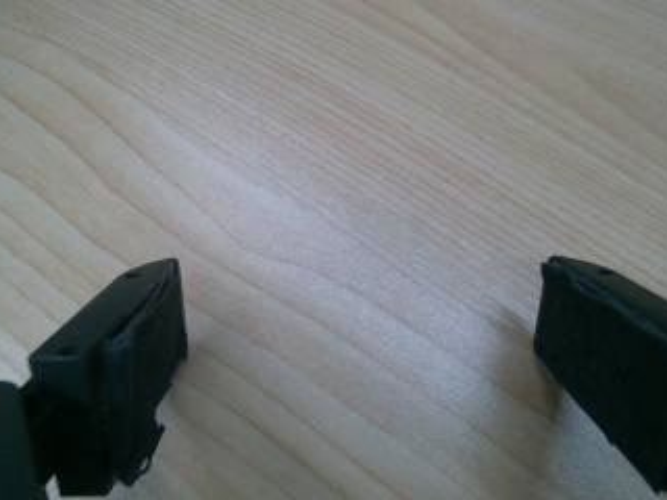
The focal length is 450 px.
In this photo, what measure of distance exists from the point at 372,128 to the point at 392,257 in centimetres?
4.3

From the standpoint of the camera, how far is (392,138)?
13.3cm

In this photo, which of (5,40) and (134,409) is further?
(5,40)

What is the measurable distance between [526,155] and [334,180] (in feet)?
0.184

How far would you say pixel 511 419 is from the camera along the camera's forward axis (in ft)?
0.317

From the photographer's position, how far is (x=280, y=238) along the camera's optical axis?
0.378 feet

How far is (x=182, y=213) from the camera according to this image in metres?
0.118

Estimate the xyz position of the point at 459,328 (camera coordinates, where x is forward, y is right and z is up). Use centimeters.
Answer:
(10.6, 2.9, -1.8)

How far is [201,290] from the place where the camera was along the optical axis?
10.8cm

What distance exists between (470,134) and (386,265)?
0.051 metres

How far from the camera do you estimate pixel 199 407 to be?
95 millimetres

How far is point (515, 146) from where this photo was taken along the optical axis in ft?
0.436

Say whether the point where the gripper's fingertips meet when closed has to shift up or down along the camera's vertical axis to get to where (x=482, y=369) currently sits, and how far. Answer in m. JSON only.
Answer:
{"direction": "down", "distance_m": 0.020}

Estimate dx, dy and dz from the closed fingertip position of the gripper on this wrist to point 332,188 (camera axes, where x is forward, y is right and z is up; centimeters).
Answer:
(1.1, -0.6, 2.3)

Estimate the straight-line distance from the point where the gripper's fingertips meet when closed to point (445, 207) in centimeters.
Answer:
3.1

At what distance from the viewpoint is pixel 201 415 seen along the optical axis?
0.309ft

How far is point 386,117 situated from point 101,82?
3.56 inches

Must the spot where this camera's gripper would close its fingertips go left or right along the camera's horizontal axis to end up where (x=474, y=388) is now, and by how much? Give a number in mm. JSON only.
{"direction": "right", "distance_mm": 25}

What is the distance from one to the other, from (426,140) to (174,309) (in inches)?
3.44

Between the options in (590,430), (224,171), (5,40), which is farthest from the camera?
(5,40)

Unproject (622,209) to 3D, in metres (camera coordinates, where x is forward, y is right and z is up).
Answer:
(0.124, 0.078, 0.011)

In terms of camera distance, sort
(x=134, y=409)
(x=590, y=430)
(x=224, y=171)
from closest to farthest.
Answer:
1. (x=134, y=409)
2. (x=590, y=430)
3. (x=224, y=171)

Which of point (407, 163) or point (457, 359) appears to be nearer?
point (457, 359)

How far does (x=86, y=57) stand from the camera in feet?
0.478

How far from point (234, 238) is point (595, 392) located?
83 millimetres

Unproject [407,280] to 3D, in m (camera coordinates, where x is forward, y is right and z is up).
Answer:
(0.111, 0.018, -0.007)

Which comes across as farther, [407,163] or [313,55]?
[313,55]
